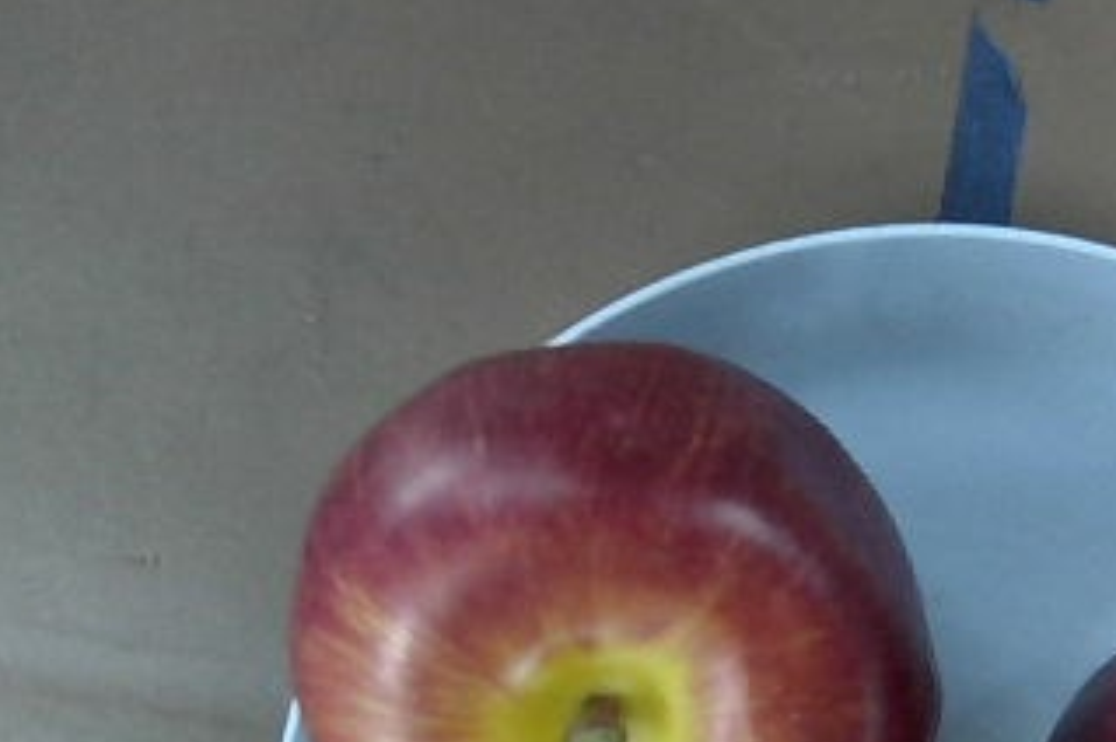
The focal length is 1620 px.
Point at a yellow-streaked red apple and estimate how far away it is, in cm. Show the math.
Pixel: (596, 565)
Edge pixels: (301, 702), (874, 497)
Size in pixels = sqrt((874 - 301)**2 + (702 - 497)**2) = 609 px
Actual size ~ 6.7 cm
Distance = focal length * actual size / size in pixels = 1620 * 6.7 / 609 = 17.8 cm
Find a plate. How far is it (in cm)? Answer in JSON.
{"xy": [1103, 442], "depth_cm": 22.5}
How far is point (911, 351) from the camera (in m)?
0.222
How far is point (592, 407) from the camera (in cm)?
17.4
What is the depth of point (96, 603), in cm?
24.2
